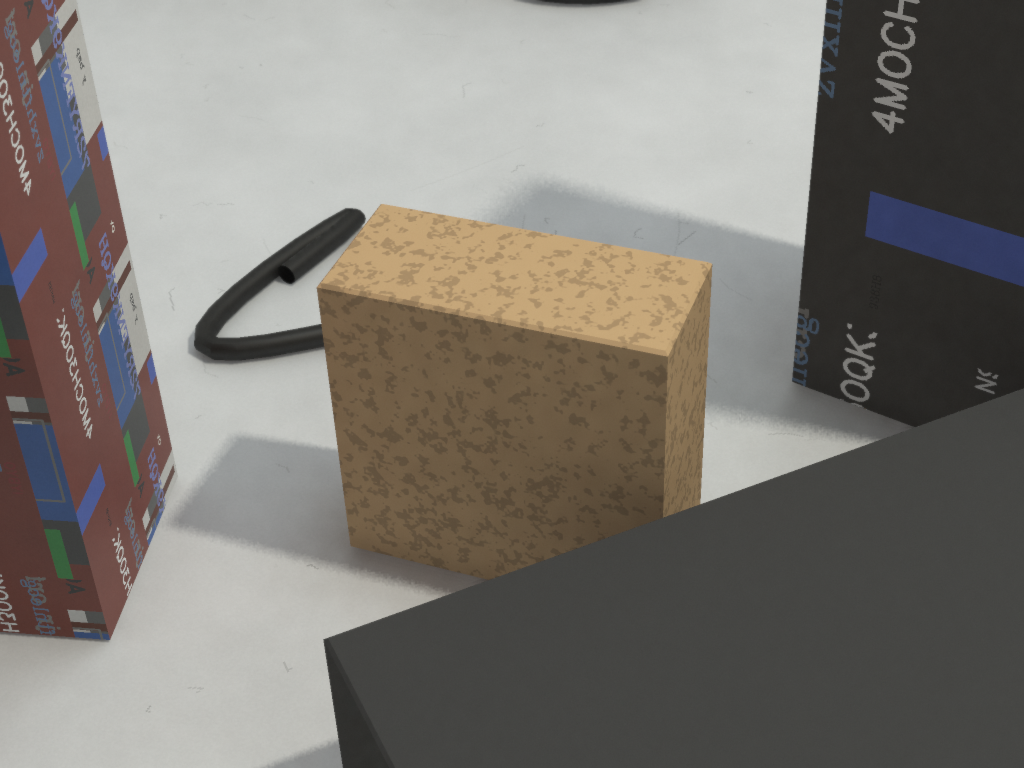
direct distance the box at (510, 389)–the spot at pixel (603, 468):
27 mm
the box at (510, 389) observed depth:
368 mm
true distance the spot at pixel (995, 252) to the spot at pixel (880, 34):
59 mm
